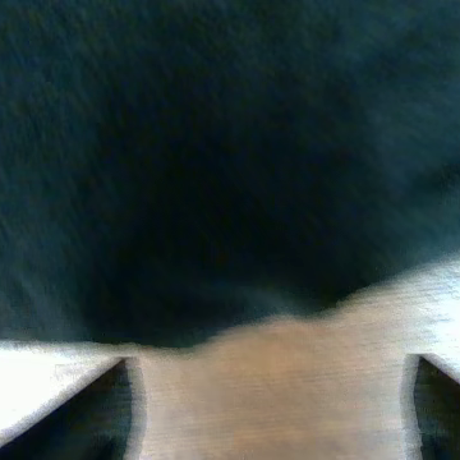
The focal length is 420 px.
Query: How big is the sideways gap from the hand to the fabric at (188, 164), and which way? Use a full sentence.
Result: To be in line with the fabric at (188, 164), the fingertips should slide 1.3 centimeters left.
